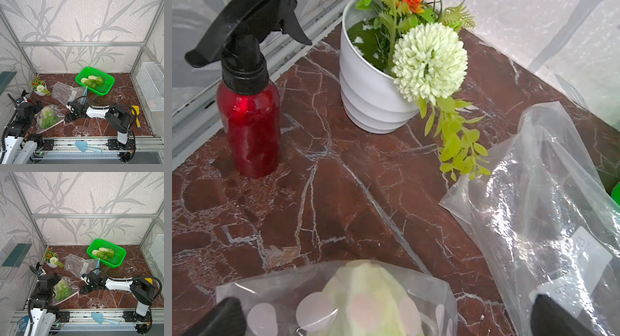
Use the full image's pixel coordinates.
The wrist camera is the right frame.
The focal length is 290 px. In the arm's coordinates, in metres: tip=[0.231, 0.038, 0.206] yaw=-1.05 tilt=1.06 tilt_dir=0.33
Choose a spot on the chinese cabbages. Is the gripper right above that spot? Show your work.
Chinese cabbages: at (365, 320)
Where the gripper would land: (329, 327)
Gap right in the picture ≈ 0.023 m
Gap up in the picture ≈ 0.004 m
Picture right, in the arm's axes = (cos(yaw), sin(yaw)) = (cos(-1.05), sin(-1.05)) = (0.498, -0.867)
Picture up, in the arm's axes = (-sin(yaw), cos(yaw)) = (0.867, 0.498)
Move = gap right × picture right + gap up × picture up = 0.023 × (0.498, -0.867) + 0.004 × (0.867, 0.498) = (0.015, -0.018) m
New position = tip + move = (0.231, 0.038) + (0.015, -0.018) = (0.246, 0.020) m
Length of the move = √(0.015² + (-0.018)²) = 0.023 m
Lined up (within 0.02 m)? 0.023 ≥ 0.02, so no
